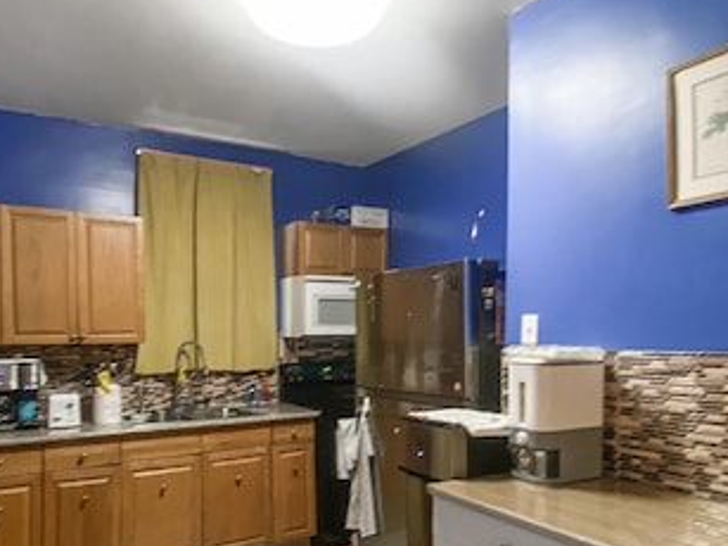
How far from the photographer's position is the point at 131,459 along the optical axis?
2879 millimetres

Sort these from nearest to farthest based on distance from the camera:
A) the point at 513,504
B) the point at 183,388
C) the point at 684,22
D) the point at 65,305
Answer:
1. the point at 513,504
2. the point at 684,22
3. the point at 65,305
4. the point at 183,388

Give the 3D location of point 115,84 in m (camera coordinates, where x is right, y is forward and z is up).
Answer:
(-1.34, 3.02, 0.97)

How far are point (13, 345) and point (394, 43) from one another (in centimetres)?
259

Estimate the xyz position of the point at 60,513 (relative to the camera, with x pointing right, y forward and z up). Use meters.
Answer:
(-1.57, 2.62, -1.24)

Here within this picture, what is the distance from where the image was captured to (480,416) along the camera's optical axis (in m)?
2.22

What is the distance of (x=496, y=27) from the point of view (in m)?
2.66

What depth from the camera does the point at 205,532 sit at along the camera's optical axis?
3.04 metres

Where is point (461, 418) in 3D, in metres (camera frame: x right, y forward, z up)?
(0.36, 2.15, -0.57)

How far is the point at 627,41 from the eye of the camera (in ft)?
7.08

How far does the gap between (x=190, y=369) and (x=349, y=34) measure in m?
2.31

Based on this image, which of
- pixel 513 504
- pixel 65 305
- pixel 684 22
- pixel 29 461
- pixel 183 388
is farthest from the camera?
pixel 183 388

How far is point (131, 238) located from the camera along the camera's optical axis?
3354 mm

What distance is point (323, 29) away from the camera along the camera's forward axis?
2.32 meters

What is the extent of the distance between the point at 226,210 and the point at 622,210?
256cm

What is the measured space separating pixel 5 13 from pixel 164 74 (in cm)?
75

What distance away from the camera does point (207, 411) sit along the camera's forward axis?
11.9 ft

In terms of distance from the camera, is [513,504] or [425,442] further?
[425,442]

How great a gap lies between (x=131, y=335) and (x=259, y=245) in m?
1.13

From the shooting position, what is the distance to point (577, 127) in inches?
89.7

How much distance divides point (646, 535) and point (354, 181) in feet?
11.8

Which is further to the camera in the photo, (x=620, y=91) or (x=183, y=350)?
(x=183, y=350)

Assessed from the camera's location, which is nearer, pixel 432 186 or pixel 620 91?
pixel 620 91
